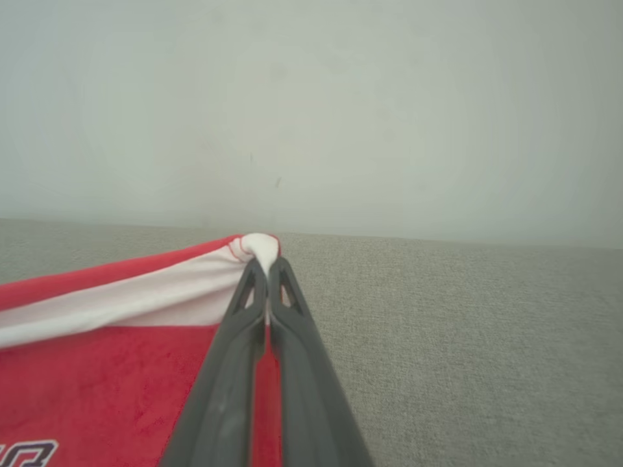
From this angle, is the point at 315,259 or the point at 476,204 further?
the point at 476,204

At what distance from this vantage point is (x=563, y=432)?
0.456 feet

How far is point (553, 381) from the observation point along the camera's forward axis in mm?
161

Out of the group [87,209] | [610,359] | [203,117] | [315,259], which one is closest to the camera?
[610,359]

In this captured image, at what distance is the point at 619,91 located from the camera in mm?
360

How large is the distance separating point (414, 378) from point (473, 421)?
3.0 cm

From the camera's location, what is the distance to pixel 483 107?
38.2 centimetres

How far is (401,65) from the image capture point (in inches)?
14.59

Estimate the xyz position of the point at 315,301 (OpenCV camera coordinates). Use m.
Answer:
(0.003, 0.046, 0.214)

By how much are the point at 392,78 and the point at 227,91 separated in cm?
19.5

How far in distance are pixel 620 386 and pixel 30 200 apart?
739mm

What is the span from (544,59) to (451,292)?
294mm

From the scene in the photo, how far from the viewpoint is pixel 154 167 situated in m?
0.456

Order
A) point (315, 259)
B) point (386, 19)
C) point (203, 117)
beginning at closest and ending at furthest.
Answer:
point (315, 259) < point (386, 19) < point (203, 117)

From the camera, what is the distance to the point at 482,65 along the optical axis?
363 millimetres

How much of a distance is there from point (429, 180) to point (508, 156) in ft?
0.292

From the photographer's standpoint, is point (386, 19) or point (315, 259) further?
point (386, 19)

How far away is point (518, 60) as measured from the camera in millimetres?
358

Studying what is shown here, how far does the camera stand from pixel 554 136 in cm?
38.8

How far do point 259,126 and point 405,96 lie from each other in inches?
6.92

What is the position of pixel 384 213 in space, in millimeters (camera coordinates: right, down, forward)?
(100, -27, 454)

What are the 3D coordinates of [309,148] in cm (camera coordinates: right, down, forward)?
(-0.3, -10.9, 42.3)

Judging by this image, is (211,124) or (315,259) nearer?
(315,259)
